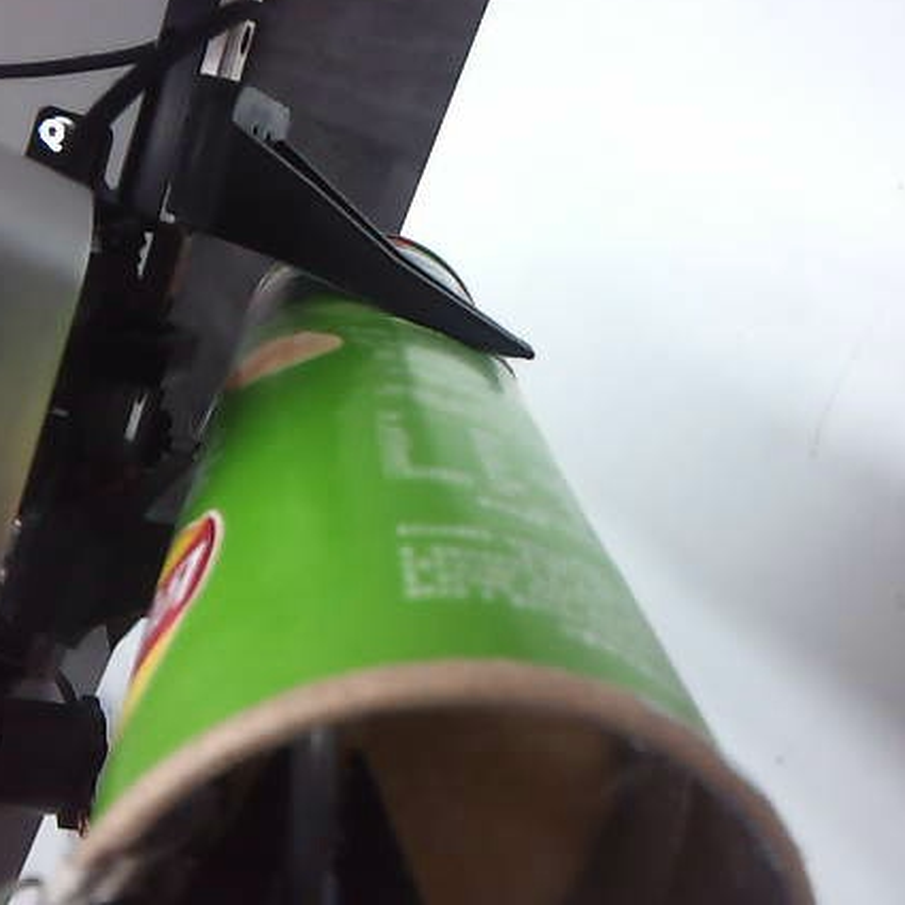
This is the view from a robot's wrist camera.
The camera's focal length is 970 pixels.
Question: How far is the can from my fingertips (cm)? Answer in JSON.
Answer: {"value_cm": 1.6}

